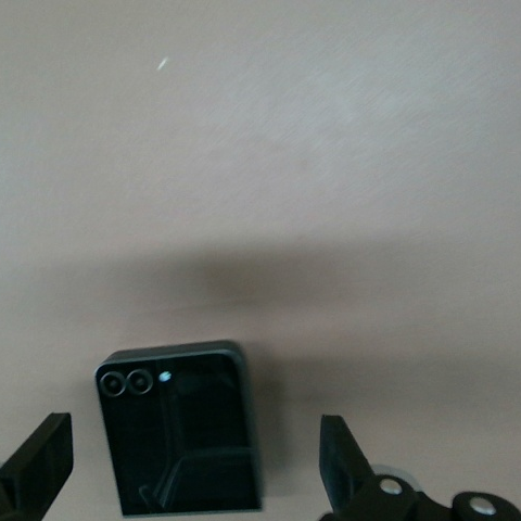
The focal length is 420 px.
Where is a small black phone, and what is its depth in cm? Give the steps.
Pixel: (175, 402)
Endpoints: (108, 438), (253, 423)
Size in pixels = √((253 − 108)² + (438 − 423)²) = 146 px
Physical size ≈ 7.0 cm
Depth = focal length × physical size ÷ size in pixels = 420 × 7.0 ÷ 146 = 20.1 cm
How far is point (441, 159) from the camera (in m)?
0.177
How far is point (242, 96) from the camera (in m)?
0.183
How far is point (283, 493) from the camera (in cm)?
21.1
